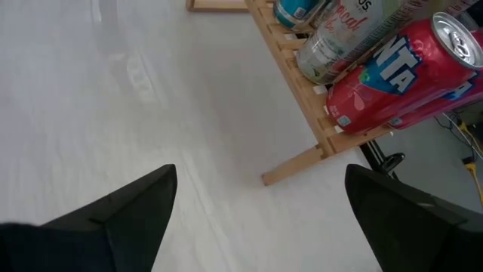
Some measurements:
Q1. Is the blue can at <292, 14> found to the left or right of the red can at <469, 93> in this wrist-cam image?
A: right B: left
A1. B

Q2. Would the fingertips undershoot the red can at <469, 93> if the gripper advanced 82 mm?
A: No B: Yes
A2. B

